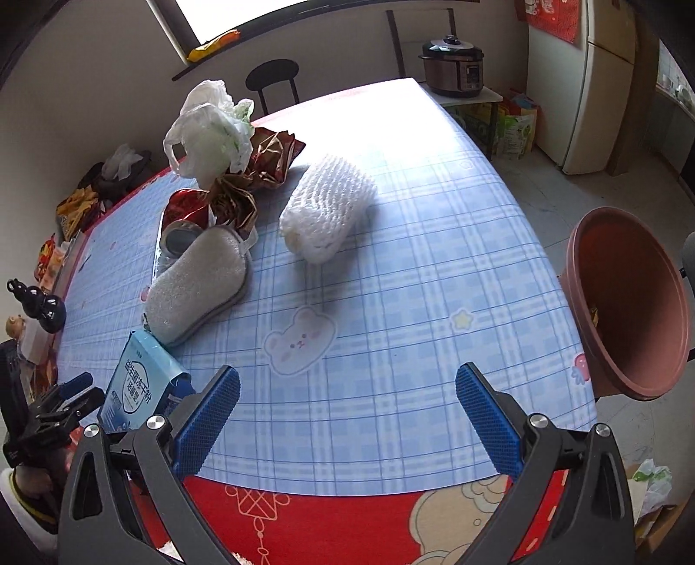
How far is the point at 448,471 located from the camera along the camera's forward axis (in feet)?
0.483

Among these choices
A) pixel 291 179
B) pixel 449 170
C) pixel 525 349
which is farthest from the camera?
pixel 291 179

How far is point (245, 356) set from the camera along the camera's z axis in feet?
0.761

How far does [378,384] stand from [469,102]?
48.27 inches

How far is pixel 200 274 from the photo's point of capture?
0.830ft

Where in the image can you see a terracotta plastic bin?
[629,304]

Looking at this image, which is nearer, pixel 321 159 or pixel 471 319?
pixel 471 319

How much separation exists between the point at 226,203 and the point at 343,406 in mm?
246

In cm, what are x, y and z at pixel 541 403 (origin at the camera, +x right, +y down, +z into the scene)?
(14.7, 8.6, 14.7)

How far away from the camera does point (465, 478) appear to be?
14.1 cm

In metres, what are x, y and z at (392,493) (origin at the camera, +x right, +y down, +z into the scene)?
(0.034, 0.147, 0.150)

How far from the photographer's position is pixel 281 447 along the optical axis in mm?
186

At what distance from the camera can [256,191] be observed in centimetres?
34.5

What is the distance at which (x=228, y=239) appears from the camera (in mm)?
260

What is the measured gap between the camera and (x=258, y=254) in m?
0.286

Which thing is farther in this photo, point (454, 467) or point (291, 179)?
point (291, 179)

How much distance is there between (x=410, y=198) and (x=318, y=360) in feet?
0.610

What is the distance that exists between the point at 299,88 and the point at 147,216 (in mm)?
1051
